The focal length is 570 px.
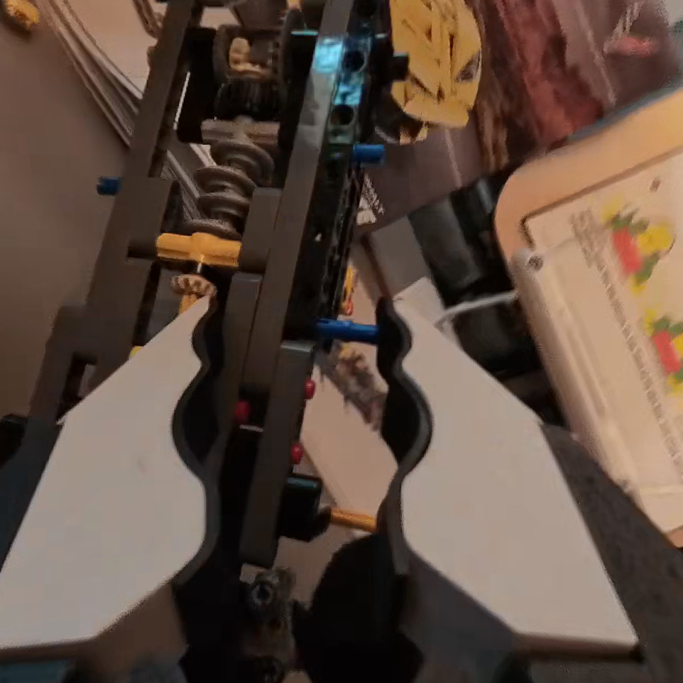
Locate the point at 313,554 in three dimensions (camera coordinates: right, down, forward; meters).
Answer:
(-0.017, 0.120, 0.315)

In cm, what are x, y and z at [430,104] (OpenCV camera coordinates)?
(6.6, -17.8, 44.7)

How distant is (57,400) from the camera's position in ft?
0.446

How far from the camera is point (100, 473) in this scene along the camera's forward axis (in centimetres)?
8.1

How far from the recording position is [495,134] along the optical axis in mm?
441

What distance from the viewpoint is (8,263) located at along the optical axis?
0.214 metres

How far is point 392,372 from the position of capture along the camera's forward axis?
0.122m

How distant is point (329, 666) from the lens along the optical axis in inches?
6.32

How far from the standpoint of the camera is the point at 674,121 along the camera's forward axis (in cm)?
46.3

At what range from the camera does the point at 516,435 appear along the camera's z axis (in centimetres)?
9.2

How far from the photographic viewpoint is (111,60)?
0.291 metres

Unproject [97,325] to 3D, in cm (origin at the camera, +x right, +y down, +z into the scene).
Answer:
(-6.2, -0.4, 14.0)
